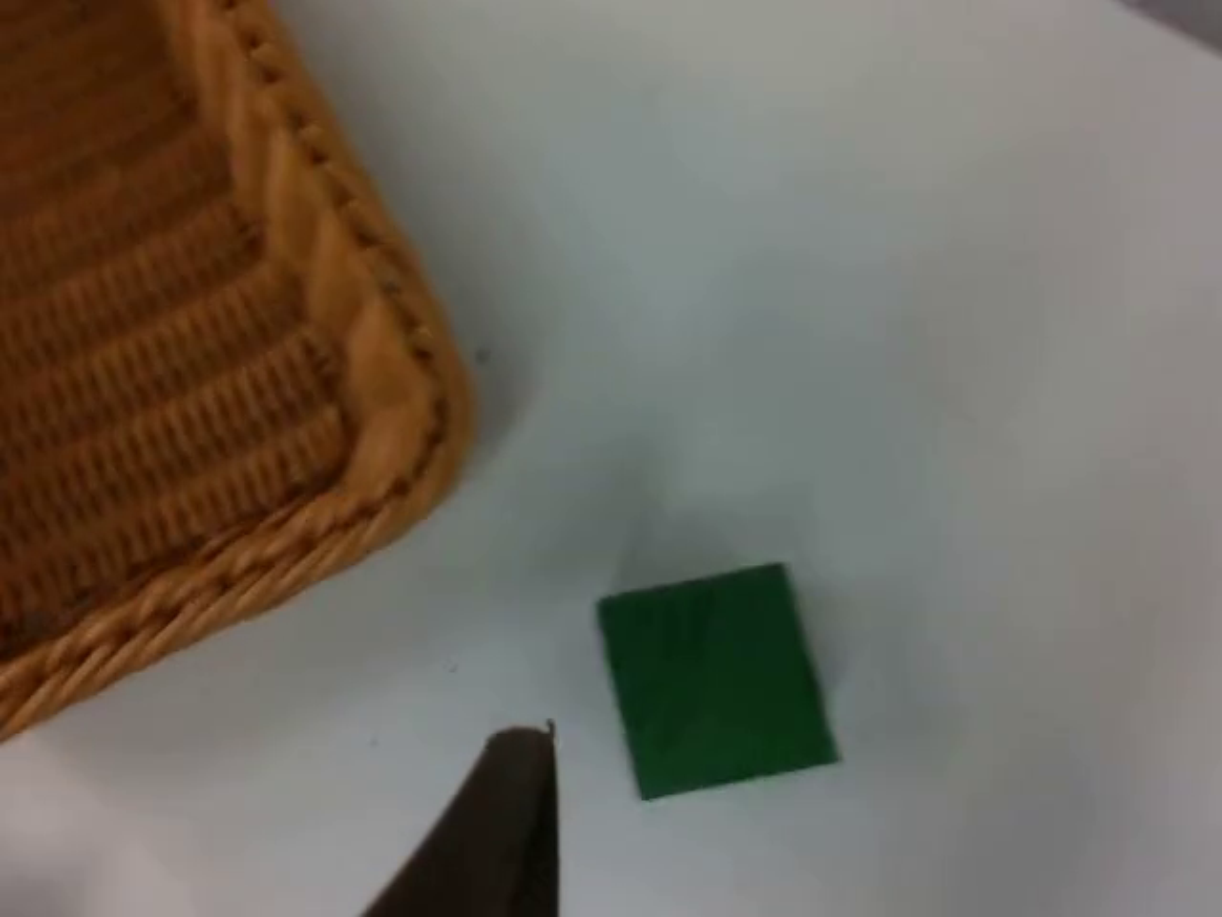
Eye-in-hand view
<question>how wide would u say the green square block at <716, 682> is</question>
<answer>1.8 inches.</answer>
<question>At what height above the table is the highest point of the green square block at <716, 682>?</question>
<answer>2.0 inches.</answer>
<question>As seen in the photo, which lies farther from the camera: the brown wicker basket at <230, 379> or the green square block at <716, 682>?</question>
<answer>The brown wicker basket.</answer>
